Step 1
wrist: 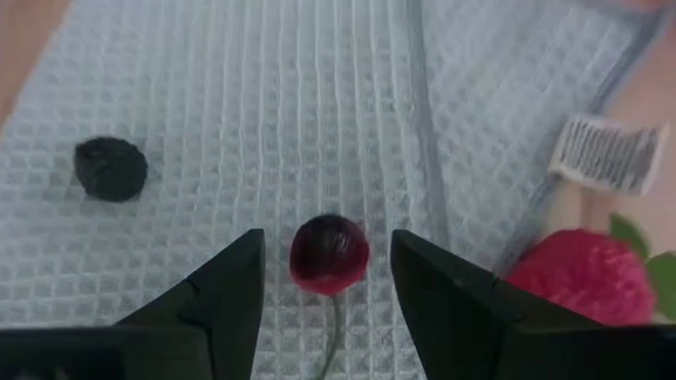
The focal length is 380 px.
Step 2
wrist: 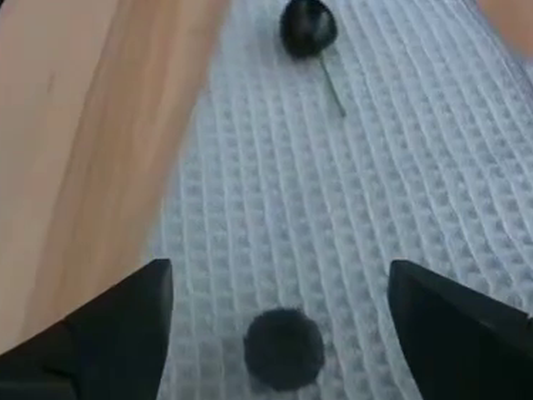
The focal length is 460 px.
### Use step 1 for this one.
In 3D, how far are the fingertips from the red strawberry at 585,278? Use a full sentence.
Measured from the fingertips, the red strawberry at 585,278 is 66 mm away.

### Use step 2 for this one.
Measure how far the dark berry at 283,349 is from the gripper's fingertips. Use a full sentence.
The Euclidean distance from the gripper fingertips to the dark berry at 283,349 is 23 mm.

